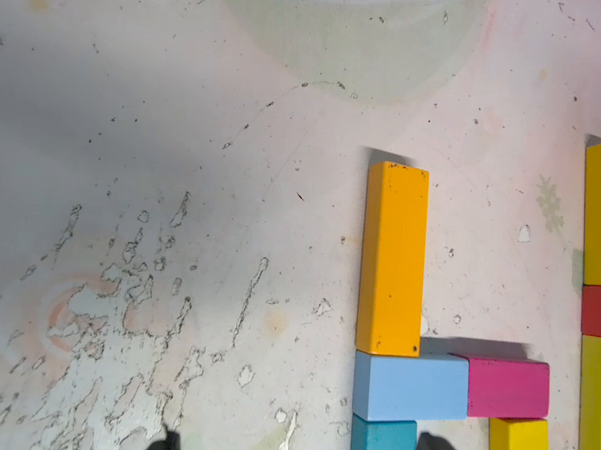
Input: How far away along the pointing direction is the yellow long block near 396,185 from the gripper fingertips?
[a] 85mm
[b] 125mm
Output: b
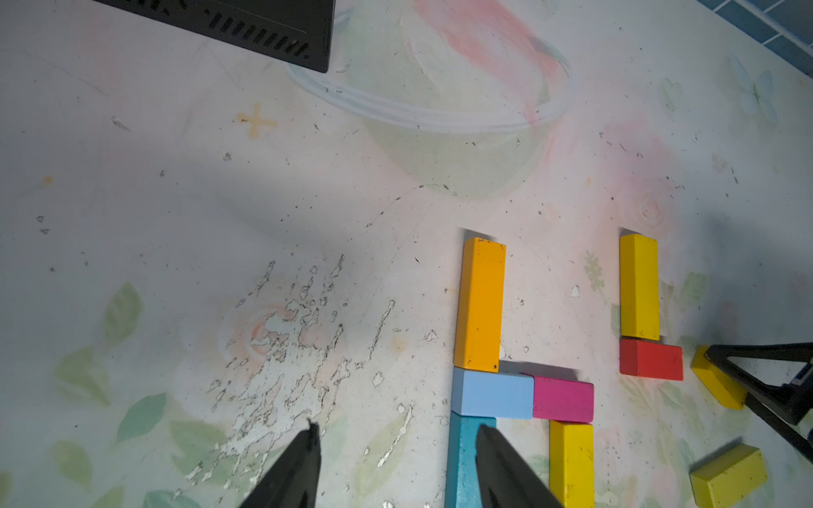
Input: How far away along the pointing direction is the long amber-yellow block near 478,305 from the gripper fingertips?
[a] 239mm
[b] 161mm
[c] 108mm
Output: c
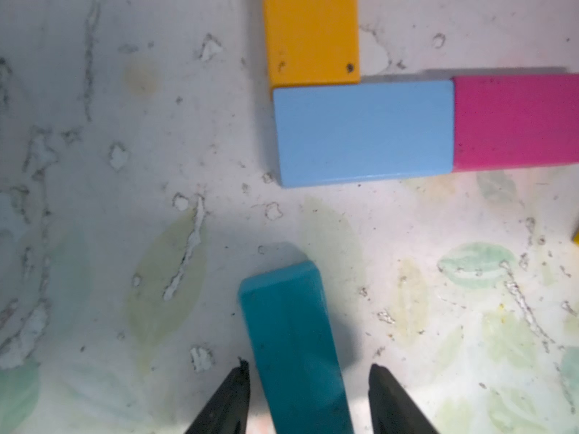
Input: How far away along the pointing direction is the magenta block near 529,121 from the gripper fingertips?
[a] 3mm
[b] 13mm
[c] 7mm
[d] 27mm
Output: d
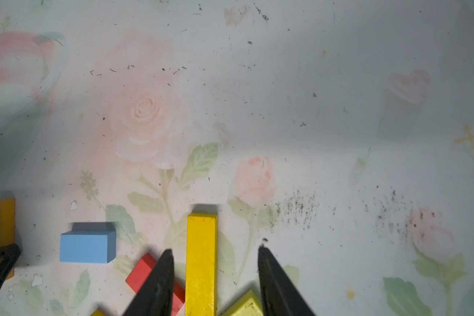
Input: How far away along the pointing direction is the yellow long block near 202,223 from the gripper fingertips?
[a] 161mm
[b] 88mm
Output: b
